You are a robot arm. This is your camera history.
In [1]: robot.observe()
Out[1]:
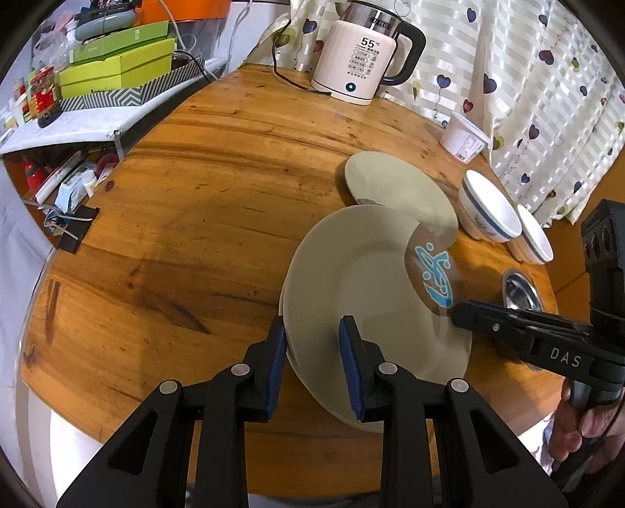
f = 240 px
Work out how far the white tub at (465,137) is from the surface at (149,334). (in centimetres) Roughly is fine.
about 60 cm
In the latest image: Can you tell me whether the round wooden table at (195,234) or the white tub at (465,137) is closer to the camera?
the round wooden table
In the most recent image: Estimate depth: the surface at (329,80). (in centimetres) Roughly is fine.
about 39 cm
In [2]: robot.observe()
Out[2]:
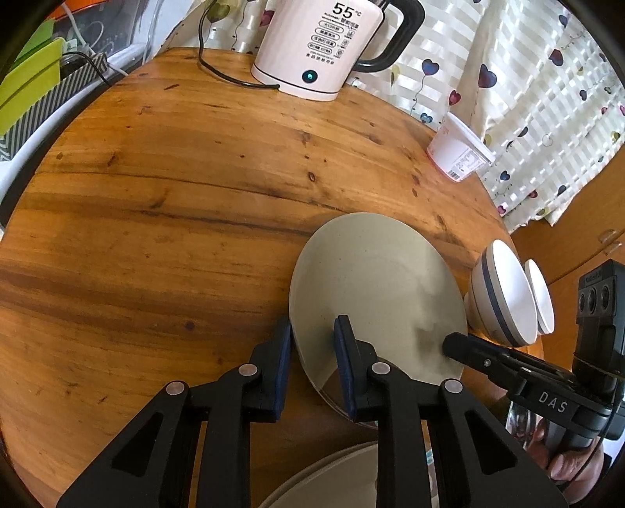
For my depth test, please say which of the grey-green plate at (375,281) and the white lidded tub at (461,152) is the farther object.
the white lidded tub
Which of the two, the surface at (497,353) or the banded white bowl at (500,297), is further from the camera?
the banded white bowl at (500,297)
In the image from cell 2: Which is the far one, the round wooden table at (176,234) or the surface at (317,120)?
the surface at (317,120)
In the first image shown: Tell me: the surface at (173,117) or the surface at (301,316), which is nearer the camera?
the surface at (301,316)
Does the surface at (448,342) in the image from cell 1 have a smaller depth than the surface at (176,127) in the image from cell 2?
yes
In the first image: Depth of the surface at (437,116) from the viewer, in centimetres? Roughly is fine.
about 59 cm
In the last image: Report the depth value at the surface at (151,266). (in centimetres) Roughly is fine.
about 12 cm
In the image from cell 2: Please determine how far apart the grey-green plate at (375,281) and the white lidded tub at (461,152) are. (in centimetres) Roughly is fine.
about 31 cm
